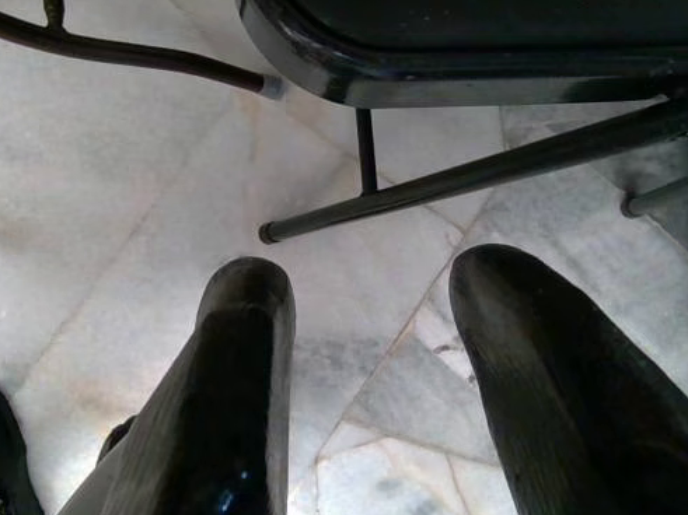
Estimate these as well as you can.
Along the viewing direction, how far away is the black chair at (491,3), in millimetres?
That's 260 millimetres.
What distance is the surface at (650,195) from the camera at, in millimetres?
It's roughly 626 millimetres from the lens.
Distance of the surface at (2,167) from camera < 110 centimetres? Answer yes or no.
Yes
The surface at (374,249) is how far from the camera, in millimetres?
665 millimetres or so.
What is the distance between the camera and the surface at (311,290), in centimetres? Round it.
Maybe 66 centimetres.
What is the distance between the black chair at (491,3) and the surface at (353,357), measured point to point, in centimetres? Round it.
roughly 46 centimetres
